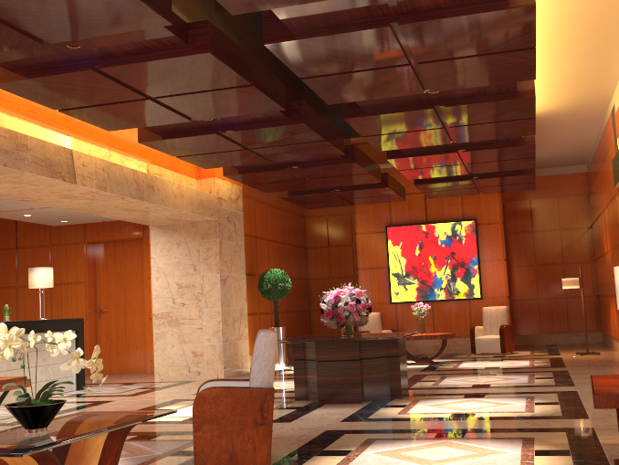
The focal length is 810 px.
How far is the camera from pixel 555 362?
45.3 ft

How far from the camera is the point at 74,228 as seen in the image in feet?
53.7

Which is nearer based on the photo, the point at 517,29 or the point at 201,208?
the point at 517,29

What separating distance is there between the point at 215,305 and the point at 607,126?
289 inches

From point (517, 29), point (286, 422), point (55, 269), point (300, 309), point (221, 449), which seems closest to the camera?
point (221, 449)

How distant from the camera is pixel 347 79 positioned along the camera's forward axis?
7.78 meters

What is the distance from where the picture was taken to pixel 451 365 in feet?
46.4

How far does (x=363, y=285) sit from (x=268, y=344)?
12.5 m

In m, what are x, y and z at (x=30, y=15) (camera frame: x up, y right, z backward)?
(1.55, -2.00, -5.75)

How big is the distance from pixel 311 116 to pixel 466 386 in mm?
4010

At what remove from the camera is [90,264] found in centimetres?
1638

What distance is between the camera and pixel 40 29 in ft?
19.8

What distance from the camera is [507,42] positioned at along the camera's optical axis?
6929mm

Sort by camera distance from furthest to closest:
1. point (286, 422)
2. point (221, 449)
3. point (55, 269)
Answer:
point (55, 269)
point (286, 422)
point (221, 449)

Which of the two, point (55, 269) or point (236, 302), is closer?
point (236, 302)

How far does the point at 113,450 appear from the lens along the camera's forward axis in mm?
4815

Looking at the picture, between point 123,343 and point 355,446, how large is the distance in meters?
10.7

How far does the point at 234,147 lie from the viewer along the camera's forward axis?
10707 millimetres

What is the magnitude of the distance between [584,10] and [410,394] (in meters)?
4.89

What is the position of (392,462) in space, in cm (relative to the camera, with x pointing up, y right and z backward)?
(-161, 58, -570)

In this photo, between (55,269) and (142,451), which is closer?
(142,451)

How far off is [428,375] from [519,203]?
8.32 metres

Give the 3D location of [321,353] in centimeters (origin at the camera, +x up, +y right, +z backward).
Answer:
(-140, 14, -944)
